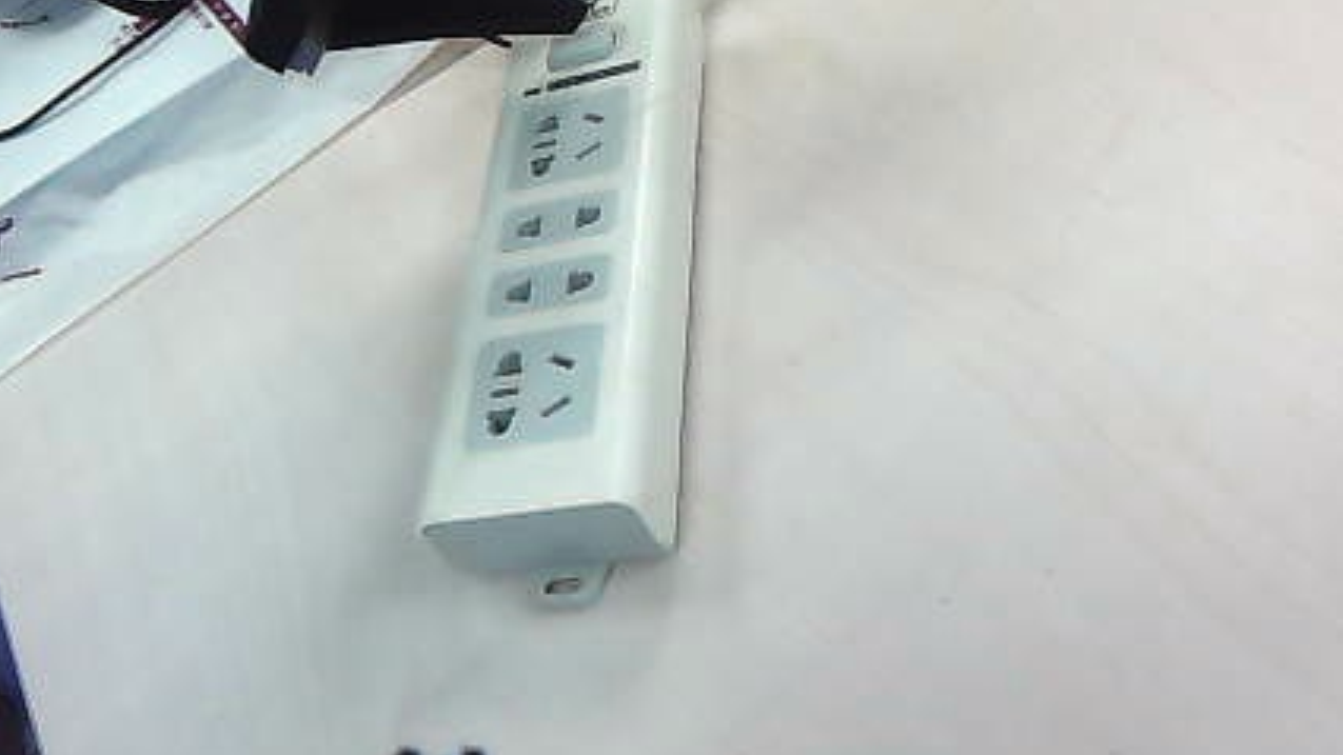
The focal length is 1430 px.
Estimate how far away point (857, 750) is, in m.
0.299
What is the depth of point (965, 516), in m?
0.326
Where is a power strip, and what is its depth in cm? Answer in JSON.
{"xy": [557, 453], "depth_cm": 33.7}
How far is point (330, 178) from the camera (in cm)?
49.9
